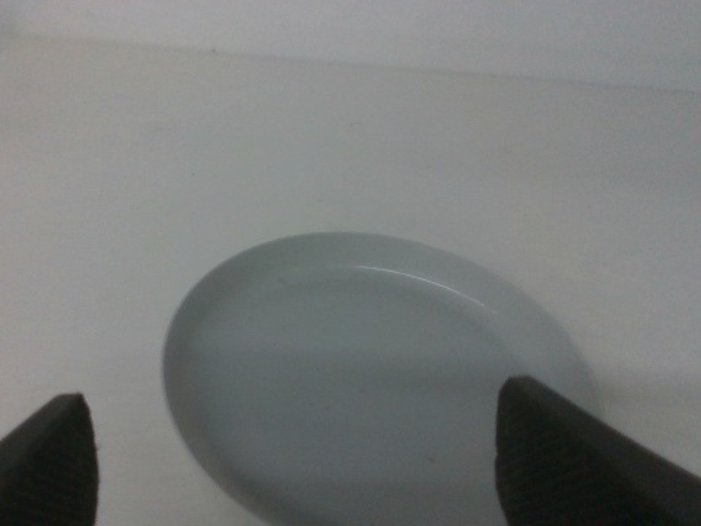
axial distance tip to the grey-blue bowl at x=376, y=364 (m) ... 0.162
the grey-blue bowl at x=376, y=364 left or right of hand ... right
